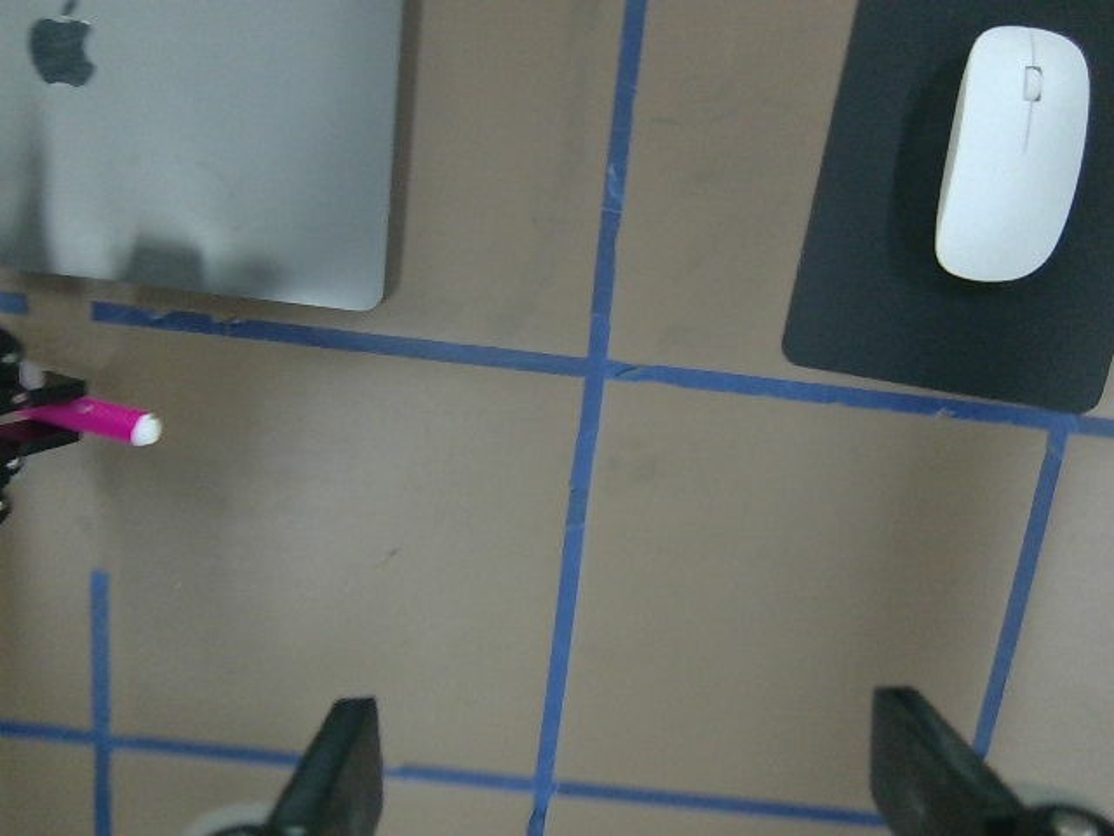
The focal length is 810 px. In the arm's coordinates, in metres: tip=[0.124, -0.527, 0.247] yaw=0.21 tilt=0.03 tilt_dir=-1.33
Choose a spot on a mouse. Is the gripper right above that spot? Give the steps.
Mouse: pixel (1022, 105)
Spot straight below the gripper: (584, 461)
Offset right in the picture ≈ 0.195 m
Offset up in the picture ≈ 0.163 m
Picture right, in the arm's axes = (cos(yaw), sin(yaw)) = (cos(0.21), sin(0.21)) = (0.978, 0.208)
Picture up, in the arm's axes = (-sin(yaw), cos(yaw)) = (-0.208, 0.978)
Move = offset right * picture right + offset up * picture up = 0.195 * (0.978, 0.208) + 0.163 * (-0.208, 0.978) = (0.157, 0.200) m
Target = tip + move = (0.124, -0.527) + (0.157, 0.200) = (0.281, -0.327) m
Length of the move = sqrt(0.157^2 + 0.200^2) = 0.254 m
Lined up (within 0.02 m)? 0.254 >= 0.02, so no
